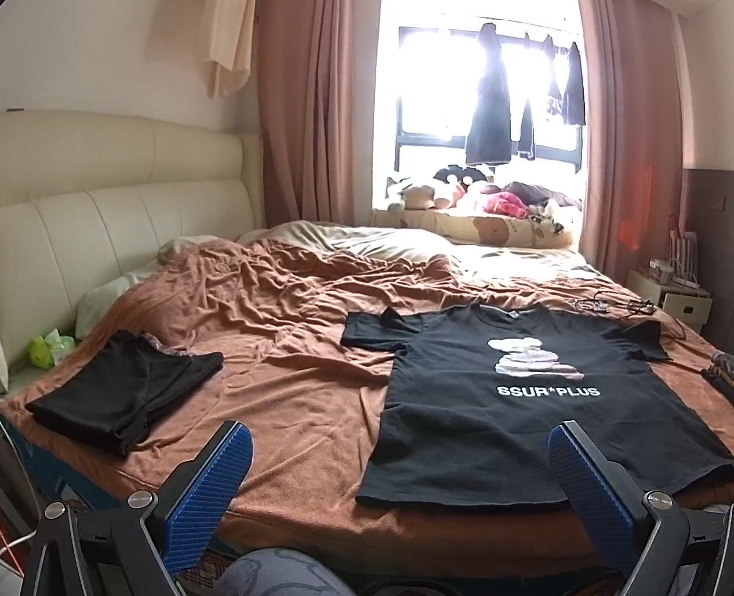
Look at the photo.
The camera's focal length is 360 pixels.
<question>In this image, is the brown bedspread near (290, 333) over 0.4 metres away from the camera? Answer in JSON.</question>
<answer>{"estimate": true}</answer>
<question>In this image, is the black T-shirt near (534, 409) over 0.4 metres away from the camera? Answer in JSON.</question>
<answer>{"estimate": true}</answer>
<question>In this image, is the folded black garment near (128, 385) over 0.2 metres away from the camera? Answer in JSON.</question>
<answer>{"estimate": true}</answer>
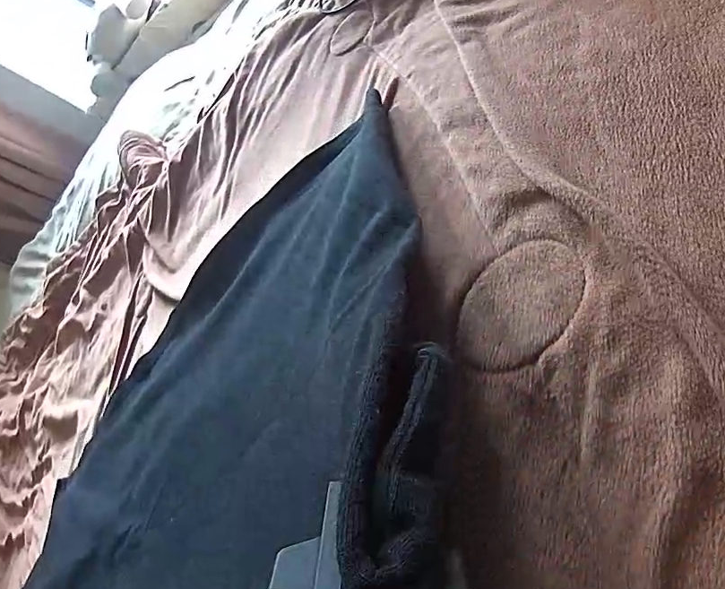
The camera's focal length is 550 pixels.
<question>In this image, is point (702, 493) over 0.08 metres away from the camera? Answer in JSON.</question>
<answer>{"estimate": true}</answer>
<question>In this image, is point (356, 4) over 0.96 metres away from the camera? Answer in JSON.</question>
<answer>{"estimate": false}</answer>
<question>In this image, is point (638, 468) over 0.3 metres away from the camera? Answer in JSON.</question>
<answer>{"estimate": false}</answer>
